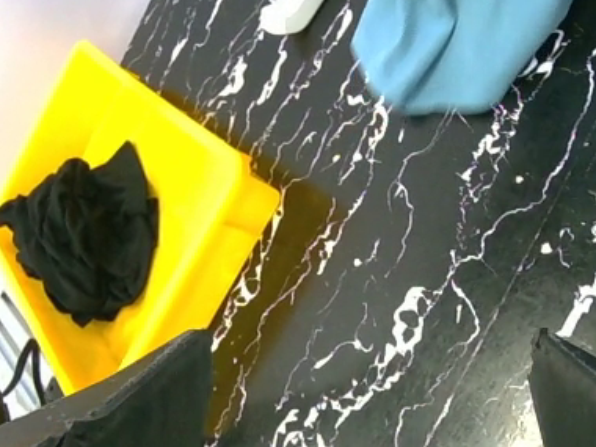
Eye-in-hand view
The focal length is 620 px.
Find the true width of the crumpled black cloth seen at (85, 236). I need it in inches. Round it. Number only. Answer: 6
Give me the depth of the glossy yellow bin seen at (218, 196). I need it in inches. Round it. Number only. Answer: 17
